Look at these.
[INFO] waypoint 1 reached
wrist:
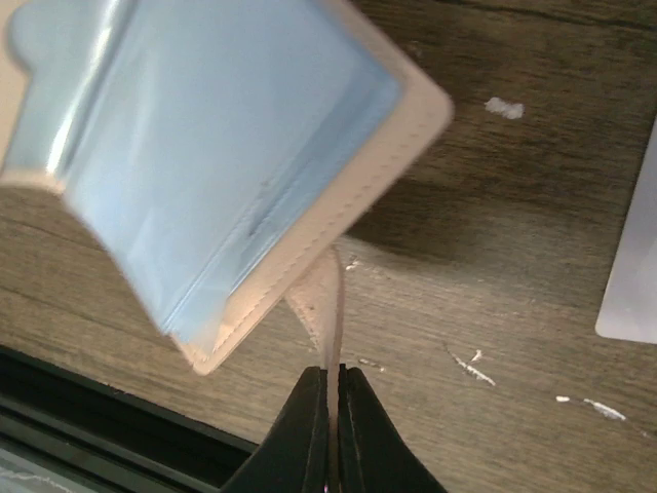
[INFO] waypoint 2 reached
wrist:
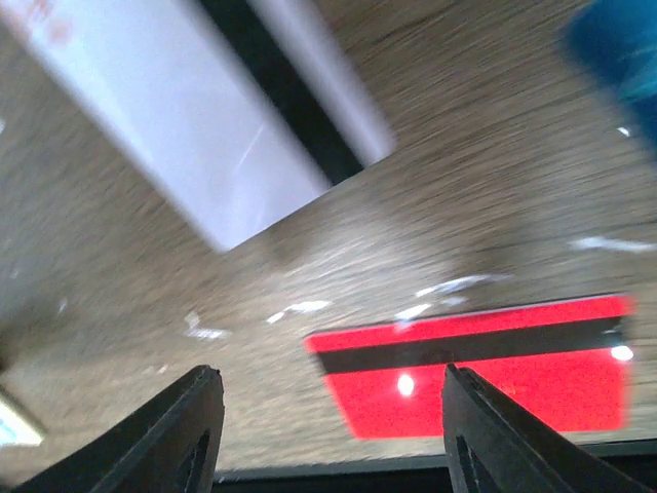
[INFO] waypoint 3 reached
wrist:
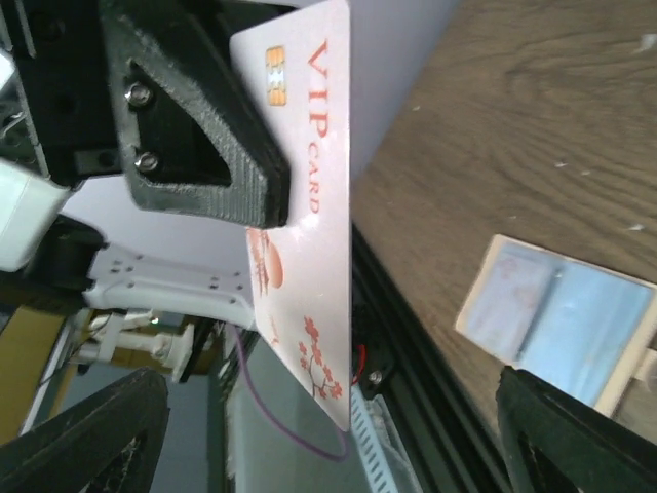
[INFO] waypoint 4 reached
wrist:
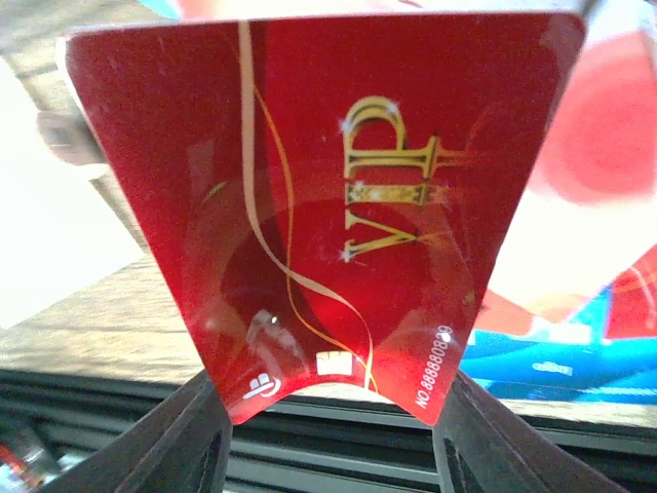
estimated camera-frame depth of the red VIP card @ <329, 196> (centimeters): 5.4
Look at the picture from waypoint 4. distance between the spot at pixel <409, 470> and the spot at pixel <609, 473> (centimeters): 8.9
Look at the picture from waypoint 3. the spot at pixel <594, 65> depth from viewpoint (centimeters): 36.4
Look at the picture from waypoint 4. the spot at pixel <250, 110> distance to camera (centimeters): 4.6
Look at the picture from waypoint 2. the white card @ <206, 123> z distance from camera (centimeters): 9.2
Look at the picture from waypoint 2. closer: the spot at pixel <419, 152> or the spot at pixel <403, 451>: spot at pixel <419, 152>
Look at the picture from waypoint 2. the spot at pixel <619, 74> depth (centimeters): 7.2
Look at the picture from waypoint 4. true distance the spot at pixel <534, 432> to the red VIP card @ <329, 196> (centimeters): 5.0
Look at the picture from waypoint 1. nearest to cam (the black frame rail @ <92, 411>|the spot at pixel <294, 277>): spot at pixel <294, 277>
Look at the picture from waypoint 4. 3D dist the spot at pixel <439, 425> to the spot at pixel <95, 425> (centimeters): 31.0
